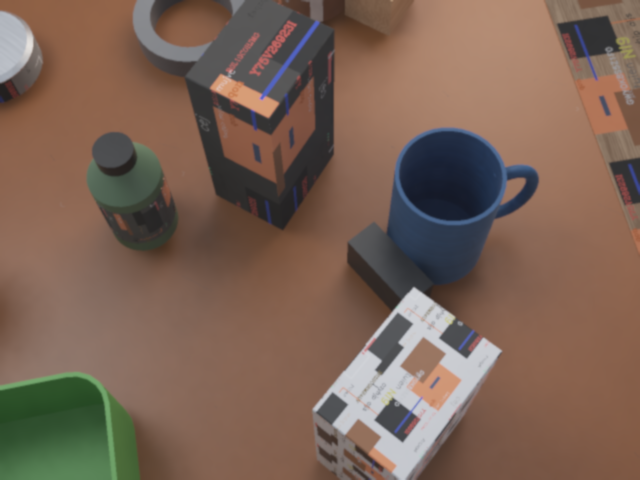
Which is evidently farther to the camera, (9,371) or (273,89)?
(9,371)

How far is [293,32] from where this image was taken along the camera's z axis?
0.582m

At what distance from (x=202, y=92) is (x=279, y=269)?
178 millimetres

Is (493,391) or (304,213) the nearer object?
(493,391)

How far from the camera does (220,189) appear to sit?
70.5 centimetres

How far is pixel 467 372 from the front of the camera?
0.493m

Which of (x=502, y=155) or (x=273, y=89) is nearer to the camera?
(x=273, y=89)

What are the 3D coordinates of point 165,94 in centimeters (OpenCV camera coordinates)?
(-14.0, -13.1, 76.6)

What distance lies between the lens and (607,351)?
660 millimetres

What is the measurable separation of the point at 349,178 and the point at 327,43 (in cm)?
16.6

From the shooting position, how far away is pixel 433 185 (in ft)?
2.269

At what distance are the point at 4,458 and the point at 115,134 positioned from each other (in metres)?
0.254

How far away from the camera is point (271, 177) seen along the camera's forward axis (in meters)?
0.629

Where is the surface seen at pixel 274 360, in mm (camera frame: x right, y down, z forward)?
(-35, 94, 660)

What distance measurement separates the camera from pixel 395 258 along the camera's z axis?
2.134ft

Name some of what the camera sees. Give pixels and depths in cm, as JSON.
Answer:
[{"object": "bottle", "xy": [131, 192], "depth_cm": 62.5}, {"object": "mug", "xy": [450, 192], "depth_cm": 69.7}]

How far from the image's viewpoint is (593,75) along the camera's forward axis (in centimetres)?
190.7

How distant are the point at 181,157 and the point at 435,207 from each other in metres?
0.224
